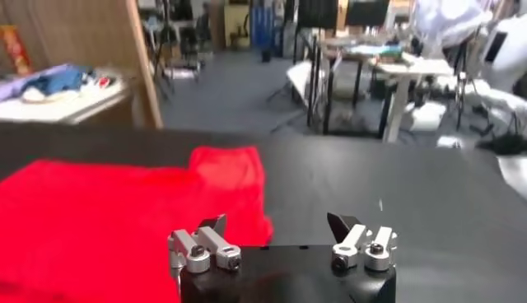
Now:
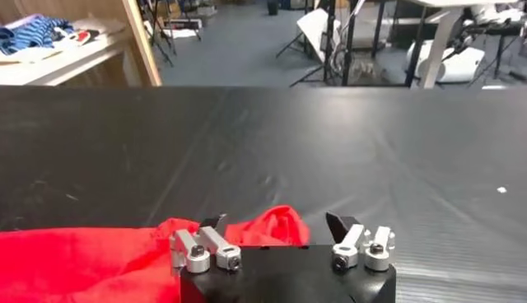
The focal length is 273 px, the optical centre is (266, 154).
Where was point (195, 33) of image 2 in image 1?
[193, 74]
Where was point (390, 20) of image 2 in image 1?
[369, 74]
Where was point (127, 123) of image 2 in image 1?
[144, 153]
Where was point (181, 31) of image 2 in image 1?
[180, 72]
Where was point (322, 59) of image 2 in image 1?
[306, 106]
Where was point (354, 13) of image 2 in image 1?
[332, 70]
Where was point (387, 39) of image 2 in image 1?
[367, 89]
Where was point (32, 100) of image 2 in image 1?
[71, 133]
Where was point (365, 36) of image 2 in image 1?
[347, 87]
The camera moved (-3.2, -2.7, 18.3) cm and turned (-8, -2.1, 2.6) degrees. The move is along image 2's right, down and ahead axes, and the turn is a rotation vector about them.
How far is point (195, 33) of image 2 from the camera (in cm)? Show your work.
Match in image 1: (193, 74)
Lens distortion: small
With the camera's turn undone = (193, 74) rotated by (8, 2.1, -2.6) degrees = (196, 35)
Parallax in y = 35 - 33 = 2 px, too small to triangulate
Depth ≈ 412.0 cm
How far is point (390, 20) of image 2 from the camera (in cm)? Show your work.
Match in image 1: (369, 74)
Lens distortion: small
With the camera's turn undone = (369, 74) rotated by (8, 2.1, -2.6) degrees = (382, 24)
Parallax in x = 382 - 390 = -8 px, too small to triangulate
Depth ≈ 332.2 cm
